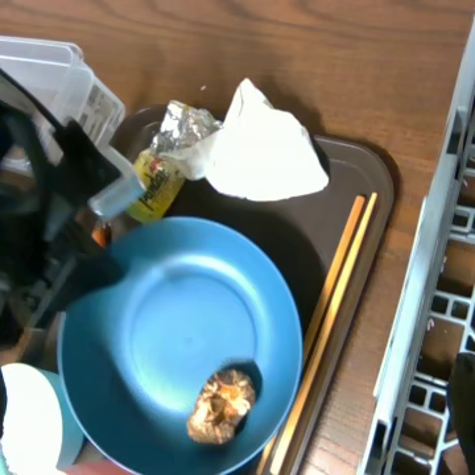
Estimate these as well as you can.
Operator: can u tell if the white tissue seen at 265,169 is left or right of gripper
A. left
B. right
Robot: B
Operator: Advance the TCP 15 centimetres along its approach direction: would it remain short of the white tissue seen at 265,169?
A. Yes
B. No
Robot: A
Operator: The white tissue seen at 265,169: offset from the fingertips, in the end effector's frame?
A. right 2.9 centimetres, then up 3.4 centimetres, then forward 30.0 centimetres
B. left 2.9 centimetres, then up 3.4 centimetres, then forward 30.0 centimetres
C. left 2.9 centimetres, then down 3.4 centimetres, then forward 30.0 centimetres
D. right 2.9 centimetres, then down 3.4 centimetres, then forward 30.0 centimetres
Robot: D
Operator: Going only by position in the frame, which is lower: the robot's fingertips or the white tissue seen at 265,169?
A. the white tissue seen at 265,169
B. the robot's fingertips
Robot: B
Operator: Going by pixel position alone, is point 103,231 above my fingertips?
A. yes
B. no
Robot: A
